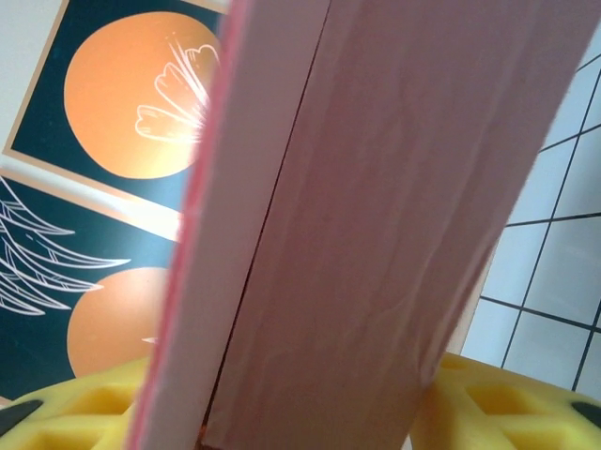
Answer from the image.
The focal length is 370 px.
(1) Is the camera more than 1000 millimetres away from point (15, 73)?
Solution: no
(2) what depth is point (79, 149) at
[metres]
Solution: 0.559 metres, roughly.
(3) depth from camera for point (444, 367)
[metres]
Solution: I'd estimate 0.076 metres.
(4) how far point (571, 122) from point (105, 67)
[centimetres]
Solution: Estimated: 63.6 centimetres.
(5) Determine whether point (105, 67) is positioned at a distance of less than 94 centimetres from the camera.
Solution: yes
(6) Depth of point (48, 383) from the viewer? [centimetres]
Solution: About 54.7 centimetres.
